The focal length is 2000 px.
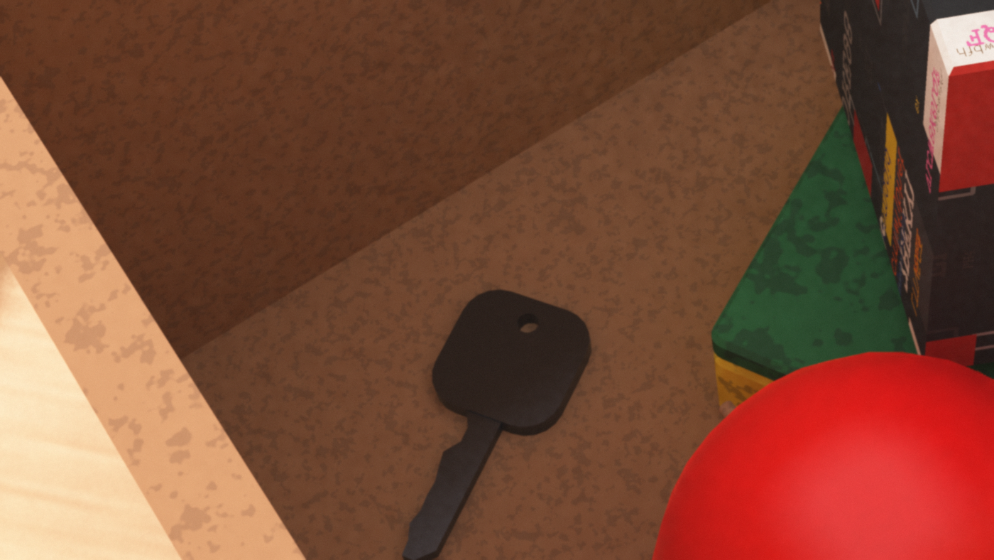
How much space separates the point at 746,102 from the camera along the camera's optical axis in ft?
1.26

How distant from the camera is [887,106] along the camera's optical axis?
30.3cm

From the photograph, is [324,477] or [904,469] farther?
[324,477]

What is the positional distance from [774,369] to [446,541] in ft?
0.21

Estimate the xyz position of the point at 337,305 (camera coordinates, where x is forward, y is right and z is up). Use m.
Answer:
(0.375, -0.030, -0.005)

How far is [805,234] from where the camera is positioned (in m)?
0.34

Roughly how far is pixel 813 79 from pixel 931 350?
0.314 feet

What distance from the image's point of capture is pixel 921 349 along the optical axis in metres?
0.31

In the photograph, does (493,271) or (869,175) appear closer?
(869,175)

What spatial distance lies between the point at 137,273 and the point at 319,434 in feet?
0.14

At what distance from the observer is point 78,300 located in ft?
0.59

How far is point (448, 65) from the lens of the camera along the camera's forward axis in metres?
0.35

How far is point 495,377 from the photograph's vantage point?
0.36m

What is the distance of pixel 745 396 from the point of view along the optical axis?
339 mm

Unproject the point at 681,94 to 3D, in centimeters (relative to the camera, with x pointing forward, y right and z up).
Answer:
(38.9, 3.6, 3.6)

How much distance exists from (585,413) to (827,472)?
3.73 inches

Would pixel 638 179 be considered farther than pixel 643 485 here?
Yes
